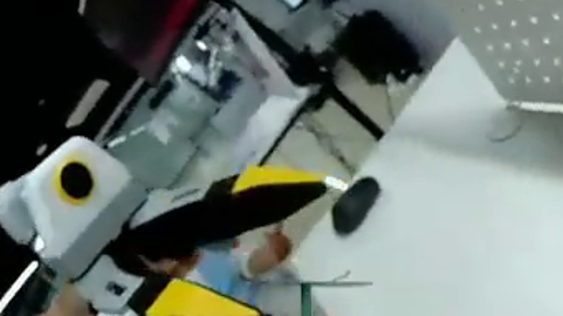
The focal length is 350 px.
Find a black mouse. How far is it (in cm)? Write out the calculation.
Location: (360, 197)
Endpoints: (335, 229), (375, 182)
Size in the image = √((375 - 335)² + (229 - 182)²) = 62 px
Actual size ≈ 9.2 cm
Depth = focal length · actual size / size in the image = 350 · 9.2 / 62 = 51.9 cm
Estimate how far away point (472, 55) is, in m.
0.37
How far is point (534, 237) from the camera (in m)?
0.27
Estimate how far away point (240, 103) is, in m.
4.76
